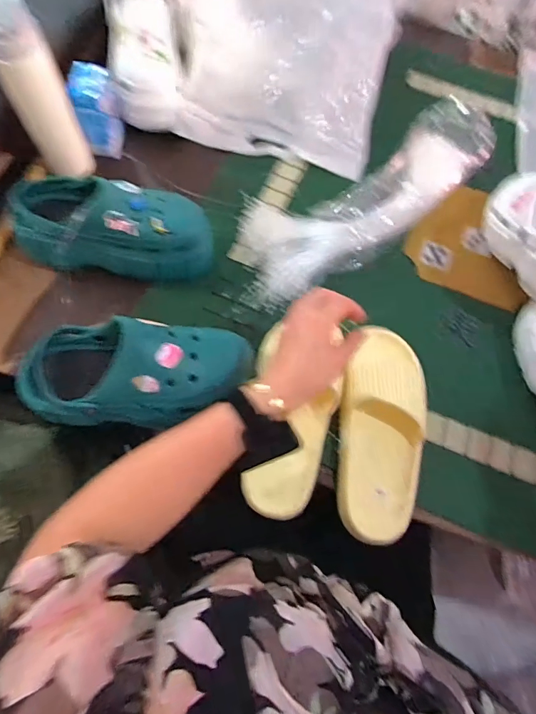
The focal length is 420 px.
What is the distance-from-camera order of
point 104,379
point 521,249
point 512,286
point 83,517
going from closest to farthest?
point 83,517
point 104,379
point 521,249
point 512,286

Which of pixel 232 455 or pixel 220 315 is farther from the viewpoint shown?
pixel 220 315

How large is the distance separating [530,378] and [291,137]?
523 mm

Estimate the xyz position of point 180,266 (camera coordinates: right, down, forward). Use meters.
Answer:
(-0.119, -0.123, 0.578)

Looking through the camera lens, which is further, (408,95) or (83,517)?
(408,95)

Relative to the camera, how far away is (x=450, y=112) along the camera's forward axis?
72.2 centimetres

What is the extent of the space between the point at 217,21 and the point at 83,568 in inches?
30.69

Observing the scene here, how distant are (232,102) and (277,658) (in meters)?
0.748

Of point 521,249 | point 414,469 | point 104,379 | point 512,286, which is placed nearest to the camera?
point 104,379

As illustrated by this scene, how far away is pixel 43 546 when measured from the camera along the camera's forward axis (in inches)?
13.22

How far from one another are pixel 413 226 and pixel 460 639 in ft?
3.500

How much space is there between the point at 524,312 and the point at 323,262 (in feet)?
0.964

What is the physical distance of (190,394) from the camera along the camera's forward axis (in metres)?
0.476

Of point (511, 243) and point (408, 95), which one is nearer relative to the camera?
point (511, 243)

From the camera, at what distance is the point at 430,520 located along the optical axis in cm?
52.7

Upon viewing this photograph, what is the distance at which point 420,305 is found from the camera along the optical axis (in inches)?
24.78

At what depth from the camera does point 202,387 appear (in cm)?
47.7

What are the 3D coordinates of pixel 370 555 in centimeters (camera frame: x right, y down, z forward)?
(14.4, 27.9, 59.4)

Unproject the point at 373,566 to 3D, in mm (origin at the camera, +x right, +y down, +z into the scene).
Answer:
(146, 292, 588)

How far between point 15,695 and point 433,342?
586 mm

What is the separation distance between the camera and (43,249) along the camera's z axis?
1.726 feet

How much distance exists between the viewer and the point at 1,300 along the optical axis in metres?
0.577

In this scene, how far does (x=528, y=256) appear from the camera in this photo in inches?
21.98
